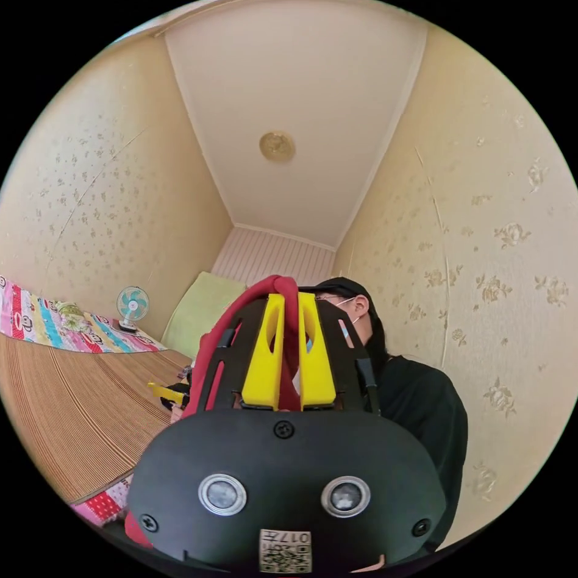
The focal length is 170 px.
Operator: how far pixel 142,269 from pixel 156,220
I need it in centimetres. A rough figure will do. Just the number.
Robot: 78
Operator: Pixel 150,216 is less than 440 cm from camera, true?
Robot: yes
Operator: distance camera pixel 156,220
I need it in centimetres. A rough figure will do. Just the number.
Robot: 206
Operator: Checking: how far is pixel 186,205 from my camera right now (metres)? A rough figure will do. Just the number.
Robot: 2.52
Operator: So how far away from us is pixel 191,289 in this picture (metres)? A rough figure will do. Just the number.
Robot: 3.23
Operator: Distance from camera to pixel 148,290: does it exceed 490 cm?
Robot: no
